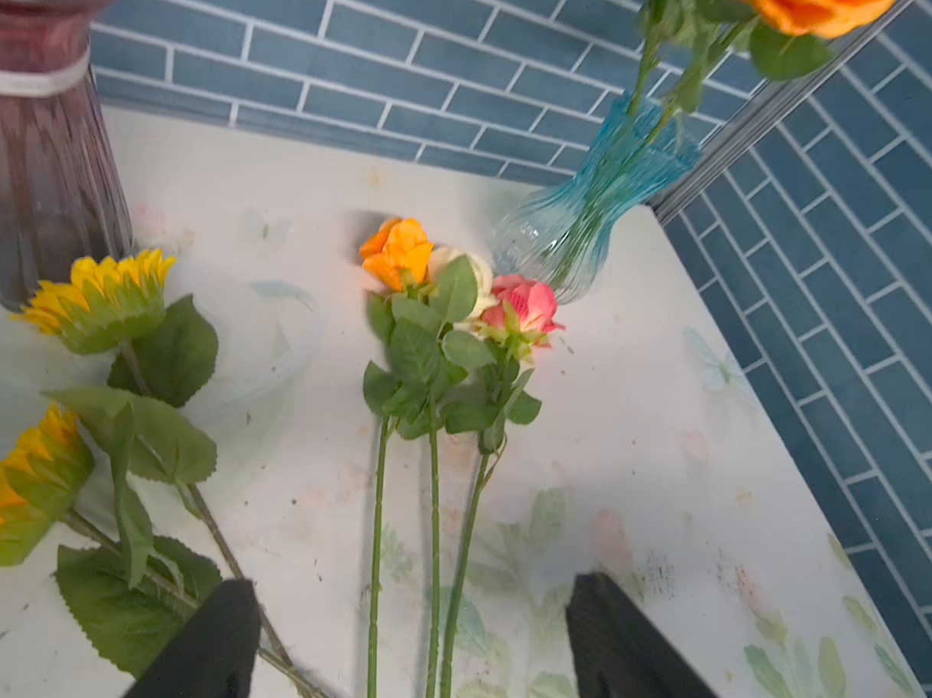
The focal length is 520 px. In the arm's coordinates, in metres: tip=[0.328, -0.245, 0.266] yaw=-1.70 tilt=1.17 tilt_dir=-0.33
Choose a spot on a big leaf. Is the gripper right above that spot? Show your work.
Big leaf: pixel (180, 347)
Spot straight below the gripper: (210, 673)
Gap right in the image ≈ -0.061 m
Gap up in the image ≈ 0.164 m
Image right, in the arm's axes = (cos(yaw), sin(yaw)) = (cos(-1.70), sin(-1.70)) = (-0.129, -0.992)
Image up, in the arm's axes = (-sin(yaw), cos(yaw)) = (0.992, -0.129)
Move = gap right * image right + gap up * image up = -0.061 * (-0.129, -0.992) + 0.164 * (0.992, -0.129) = (0.171, 0.039) m
Goal = tip + move = (0.328, -0.245) + (0.171, 0.039) = (0.499, -0.206) m
Distance to move = sqrt(0.171^2 + 0.039^2) = 0.175 m
Lined up (within 0.02 m)? 0.175 >= 0.02, so no
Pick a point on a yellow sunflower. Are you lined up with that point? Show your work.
Yellow sunflower: pixel (99, 309)
Spot straight below the gripper: (210, 673)
Gap right in the image ≈ -0.109 m
Gap up in the image ≈ 0.161 m
Image right, in the arm's axes = (cos(yaw), sin(yaw)) = (cos(-1.70), sin(-1.70)) = (-0.129, -0.992)
Image up, in the arm's axes = (-sin(yaw), cos(yaw)) = (0.992, -0.129)
Move = gap right * image right + gap up * image up = -0.109 * (-0.129, -0.992) + 0.161 * (0.992, -0.129) = (0.174, 0.087) m
Goal = tip + move = (0.328, -0.245) + (0.174, 0.087) = (0.502, -0.158) m
Distance to move = sqrt(0.174^2 + 0.087^2) = 0.195 m
Lined up (within 0.02 m)? 0.195 >= 0.02, so no
